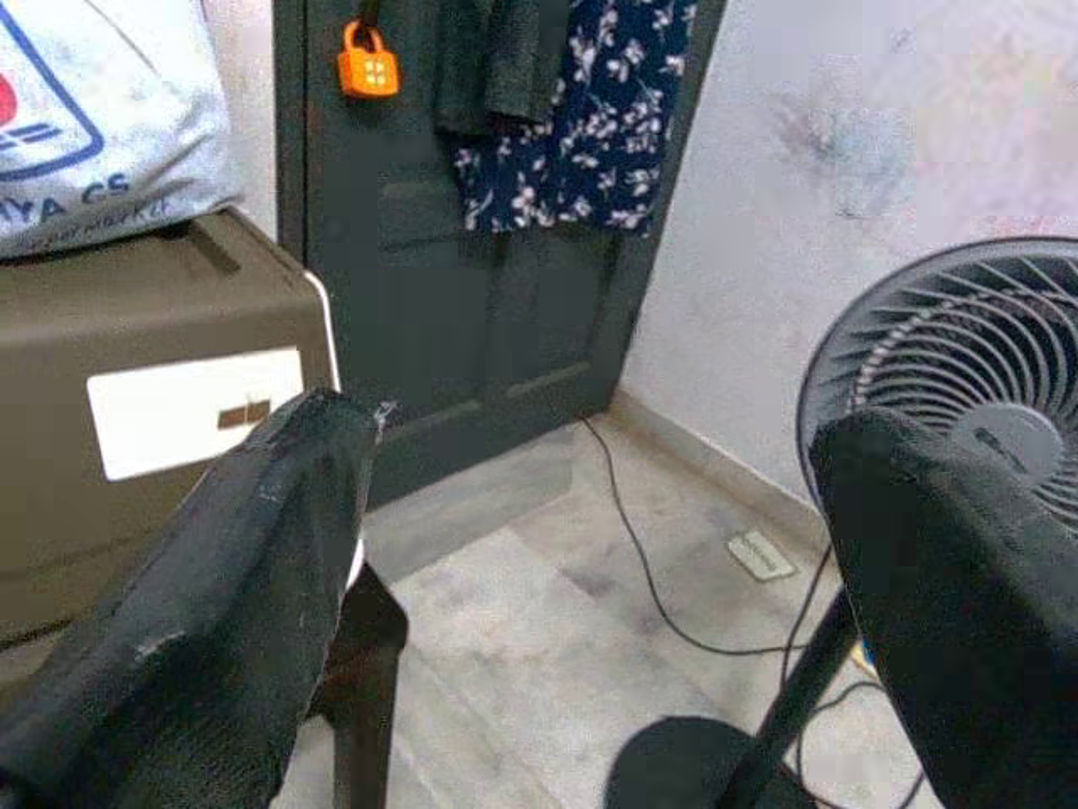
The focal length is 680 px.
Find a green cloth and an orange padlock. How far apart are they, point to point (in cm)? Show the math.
Green cloth: at (499, 46), depth ≈ 82.3 cm
Orange padlock: at (368, 71), depth ≈ 79.1 cm
Offset in the image plane ≈ 15.9 cm
Depth offset = 82.3 - 79.1 = 3.2 cm
Total distance = √(offset in the image plane² + depth offset²) = √(15.9² + 3.2²) = 16.2 cm
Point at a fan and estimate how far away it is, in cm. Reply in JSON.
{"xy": [960, 344], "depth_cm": 45.4}
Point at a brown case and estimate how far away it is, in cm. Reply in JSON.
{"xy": [199, 290], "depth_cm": 35.9}
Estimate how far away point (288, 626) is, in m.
0.071
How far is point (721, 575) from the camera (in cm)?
123.1
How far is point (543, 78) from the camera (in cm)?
86.1
